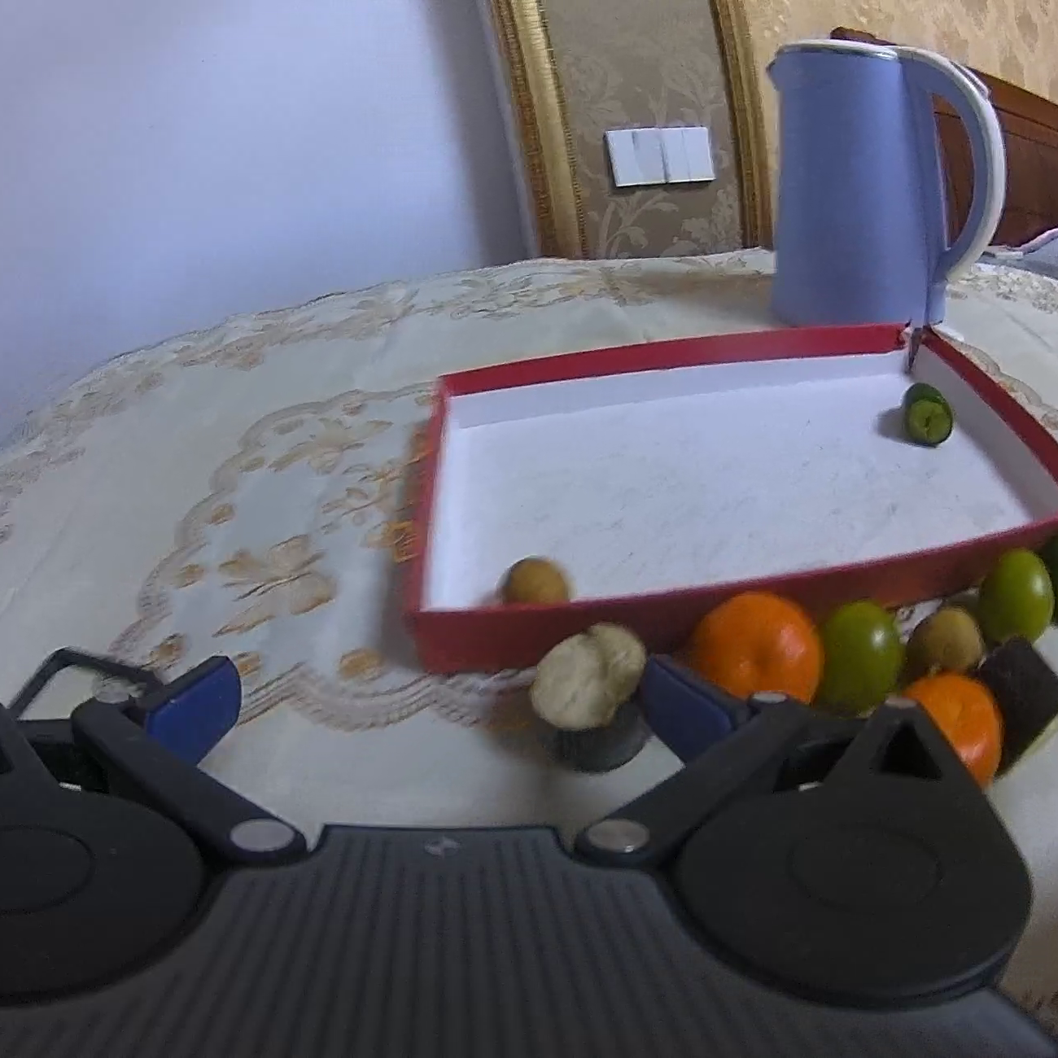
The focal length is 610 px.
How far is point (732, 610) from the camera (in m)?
0.16
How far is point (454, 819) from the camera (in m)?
0.17
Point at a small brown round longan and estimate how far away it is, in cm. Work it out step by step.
Location: (533, 578)
Opposite edges: (502, 581), (568, 581)
Apparent size = 568 − 502 = 66 px
Actual size ≈ 2.3 cm
Depth = focal length × actual size ÷ apparent size = 610 × 2.3 ÷ 66 = 21.3 cm
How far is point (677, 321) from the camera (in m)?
0.44
